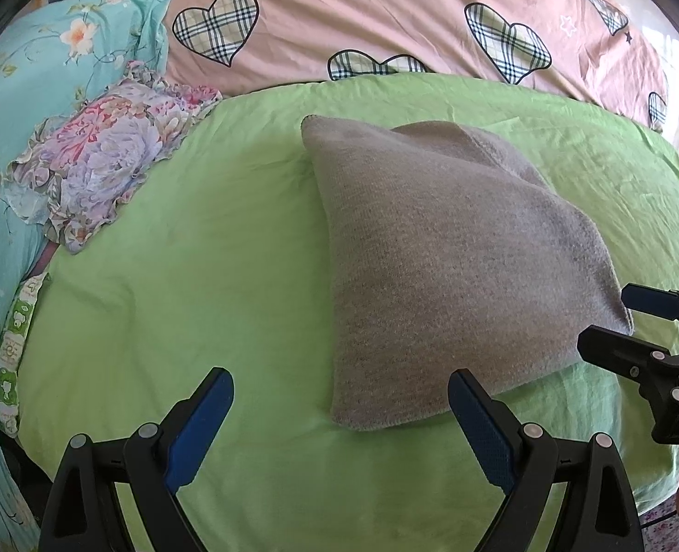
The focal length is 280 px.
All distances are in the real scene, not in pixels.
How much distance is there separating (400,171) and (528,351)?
0.458 feet

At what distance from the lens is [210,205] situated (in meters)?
0.30

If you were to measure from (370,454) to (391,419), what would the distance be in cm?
2.6

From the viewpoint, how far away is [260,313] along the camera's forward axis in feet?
0.64

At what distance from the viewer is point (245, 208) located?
0.935 feet

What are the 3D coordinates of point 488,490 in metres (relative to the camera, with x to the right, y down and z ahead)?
(0.081, 0.113, 0.105)

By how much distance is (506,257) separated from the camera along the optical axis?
5.97 inches

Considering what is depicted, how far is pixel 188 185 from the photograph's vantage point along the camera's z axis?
1.117ft

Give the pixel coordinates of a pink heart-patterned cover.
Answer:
(392, 27)

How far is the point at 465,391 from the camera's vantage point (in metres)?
0.09

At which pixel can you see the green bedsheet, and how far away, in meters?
[184, 295], 0.214 meters

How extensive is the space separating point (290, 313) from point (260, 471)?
0.10m

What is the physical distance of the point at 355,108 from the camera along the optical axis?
15.61 inches

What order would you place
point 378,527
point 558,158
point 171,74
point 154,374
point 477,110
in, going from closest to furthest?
point 378,527
point 154,374
point 558,158
point 477,110
point 171,74

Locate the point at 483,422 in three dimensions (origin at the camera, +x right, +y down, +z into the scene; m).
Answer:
(0.047, 0.046, 0.075)

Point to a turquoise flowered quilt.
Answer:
(32, 74)

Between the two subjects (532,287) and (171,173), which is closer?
(532,287)

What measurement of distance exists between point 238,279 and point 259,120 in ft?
1.06

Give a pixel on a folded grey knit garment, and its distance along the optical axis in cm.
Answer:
(457, 277), 14.4 cm

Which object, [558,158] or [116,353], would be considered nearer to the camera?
[116,353]

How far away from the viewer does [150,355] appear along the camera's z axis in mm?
176

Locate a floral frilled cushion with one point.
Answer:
[101, 161]
